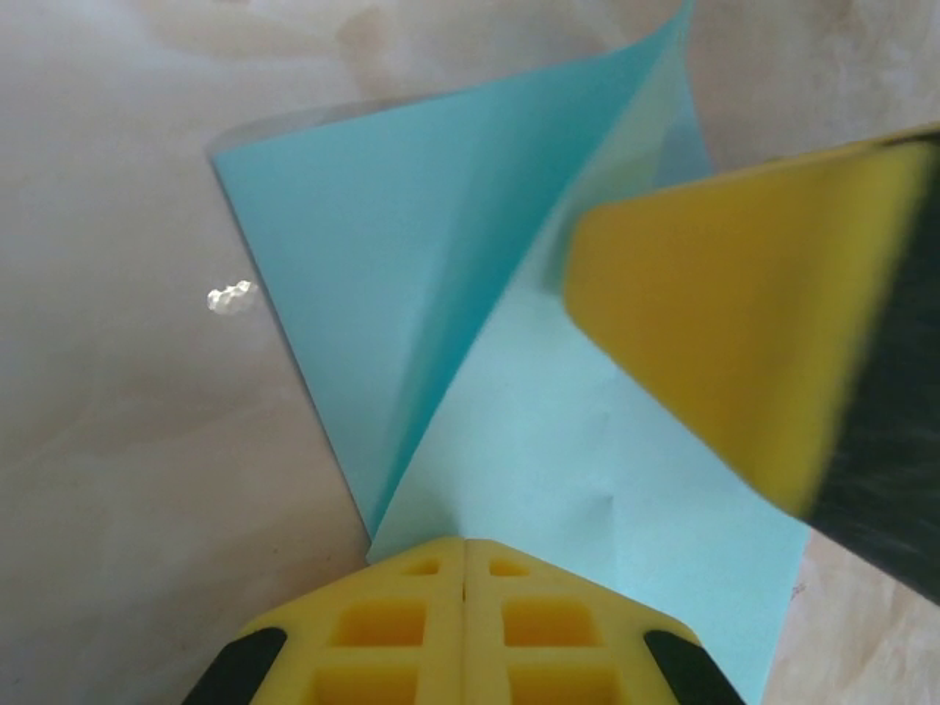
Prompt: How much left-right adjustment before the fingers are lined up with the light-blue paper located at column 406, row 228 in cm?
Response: left by 1 cm

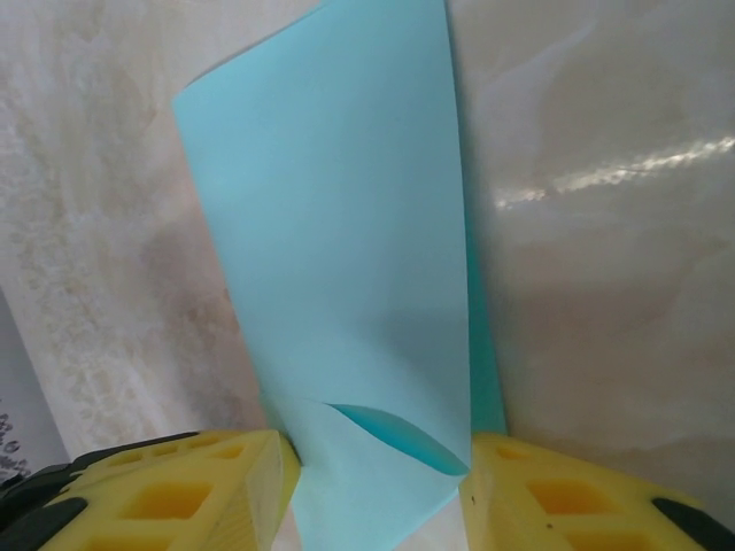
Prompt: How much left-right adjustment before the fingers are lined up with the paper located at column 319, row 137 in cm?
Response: left by 1 cm

